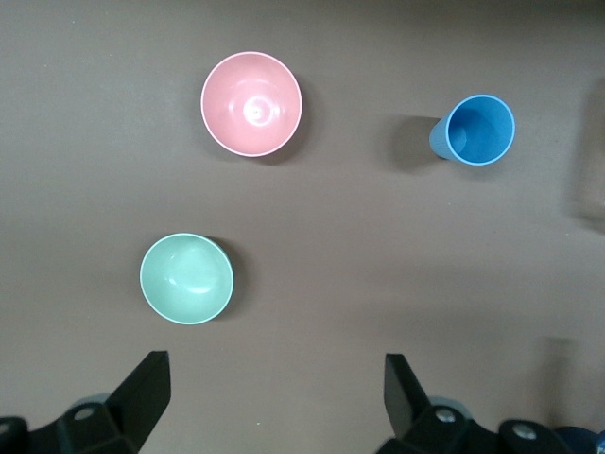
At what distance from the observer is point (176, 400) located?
0.607 meters

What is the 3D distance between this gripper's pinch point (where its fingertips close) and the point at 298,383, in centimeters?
47.5

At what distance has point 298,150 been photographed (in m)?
0.544

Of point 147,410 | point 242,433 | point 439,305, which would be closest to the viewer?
point 147,410

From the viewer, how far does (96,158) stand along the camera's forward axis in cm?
55.2

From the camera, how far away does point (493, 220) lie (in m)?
0.553

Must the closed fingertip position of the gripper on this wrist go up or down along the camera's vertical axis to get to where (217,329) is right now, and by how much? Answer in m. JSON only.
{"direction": "down", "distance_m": 0.103}

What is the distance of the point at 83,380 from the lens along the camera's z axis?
1.986 feet

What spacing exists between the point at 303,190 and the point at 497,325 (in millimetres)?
374

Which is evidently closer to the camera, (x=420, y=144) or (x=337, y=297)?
(x=420, y=144)

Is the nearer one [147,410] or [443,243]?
[147,410]

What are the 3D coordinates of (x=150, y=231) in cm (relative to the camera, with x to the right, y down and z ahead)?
(-24.0, 0.4, 56.7)

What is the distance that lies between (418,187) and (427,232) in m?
0.070

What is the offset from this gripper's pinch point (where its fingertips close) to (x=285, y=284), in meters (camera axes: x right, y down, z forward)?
(-0.020, 0.028, 0.410)

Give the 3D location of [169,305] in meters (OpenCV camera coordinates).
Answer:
(-0.203, 0.115, 0.548)

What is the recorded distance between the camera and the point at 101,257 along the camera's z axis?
1.885ft

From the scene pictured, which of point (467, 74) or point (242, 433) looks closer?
point (467, 74)

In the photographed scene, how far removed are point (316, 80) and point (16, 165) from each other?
0.474 meters

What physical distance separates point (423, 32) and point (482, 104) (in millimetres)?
150

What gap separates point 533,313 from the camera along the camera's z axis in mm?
572

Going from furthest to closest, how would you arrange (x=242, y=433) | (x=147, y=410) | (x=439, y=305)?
(x=242, y=433) → (x=439, y=305) → (x=147, y=410)

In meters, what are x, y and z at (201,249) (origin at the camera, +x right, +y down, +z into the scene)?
(-0.157, 0.032, 0.556)

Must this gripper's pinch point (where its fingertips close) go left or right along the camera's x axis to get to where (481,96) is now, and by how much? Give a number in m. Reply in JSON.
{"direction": "right", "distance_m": 0.219}

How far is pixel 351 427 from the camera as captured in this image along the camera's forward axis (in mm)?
607

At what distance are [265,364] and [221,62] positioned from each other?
457 mm

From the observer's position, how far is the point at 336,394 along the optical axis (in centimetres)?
59.9

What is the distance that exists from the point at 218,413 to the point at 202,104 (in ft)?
1.613
